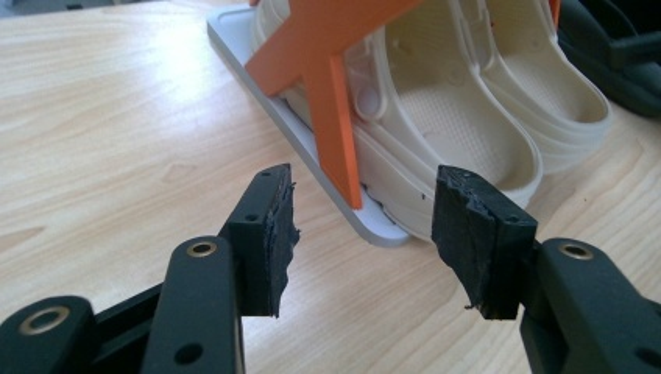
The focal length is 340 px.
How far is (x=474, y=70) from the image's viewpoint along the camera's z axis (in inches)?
8.30

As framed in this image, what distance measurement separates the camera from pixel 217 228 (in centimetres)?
19.3

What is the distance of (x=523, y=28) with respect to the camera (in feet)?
0.884

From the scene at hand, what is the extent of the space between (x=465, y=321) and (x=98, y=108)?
270 mm

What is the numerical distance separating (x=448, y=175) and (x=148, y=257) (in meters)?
0.157

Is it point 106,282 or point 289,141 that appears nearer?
point 106,282

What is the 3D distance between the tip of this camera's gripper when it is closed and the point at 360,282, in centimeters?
9.4

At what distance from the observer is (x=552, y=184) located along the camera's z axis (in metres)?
0.275

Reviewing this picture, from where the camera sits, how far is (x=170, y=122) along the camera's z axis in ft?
0.756

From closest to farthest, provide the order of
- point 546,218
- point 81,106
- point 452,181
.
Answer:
1. point 452,181
2. point 81,106
3. point 546,218

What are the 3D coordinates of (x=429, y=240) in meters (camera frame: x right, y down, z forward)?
(0.059, 0.032, 0.197)

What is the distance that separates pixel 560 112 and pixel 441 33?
11.6 cm

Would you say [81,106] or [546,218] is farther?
[546,218]

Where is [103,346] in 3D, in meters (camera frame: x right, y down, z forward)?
(-0.041, 0.030, 0.061)

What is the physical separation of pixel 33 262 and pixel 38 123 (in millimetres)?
95

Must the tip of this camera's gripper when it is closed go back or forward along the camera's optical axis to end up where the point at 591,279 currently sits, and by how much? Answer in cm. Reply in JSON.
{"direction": "back", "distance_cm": 5.2}

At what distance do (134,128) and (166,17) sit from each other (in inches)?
5.17

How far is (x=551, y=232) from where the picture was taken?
0.245 m

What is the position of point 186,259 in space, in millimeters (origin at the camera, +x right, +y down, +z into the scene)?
(-29, 15, 69)

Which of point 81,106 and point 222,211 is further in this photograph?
point 81,106

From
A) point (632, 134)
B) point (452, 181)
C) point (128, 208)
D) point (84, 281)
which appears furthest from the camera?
point (632, 134)

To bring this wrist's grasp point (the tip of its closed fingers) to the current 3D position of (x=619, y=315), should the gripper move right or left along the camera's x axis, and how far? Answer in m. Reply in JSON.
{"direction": "right", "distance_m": 0.035}

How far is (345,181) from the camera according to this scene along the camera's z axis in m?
0.201

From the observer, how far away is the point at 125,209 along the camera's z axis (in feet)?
0.624

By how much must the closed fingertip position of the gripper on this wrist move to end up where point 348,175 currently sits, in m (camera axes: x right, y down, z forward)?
(0.001, -0.013, 0.082)

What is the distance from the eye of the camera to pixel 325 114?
7.49 inches

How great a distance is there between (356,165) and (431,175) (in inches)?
1.71
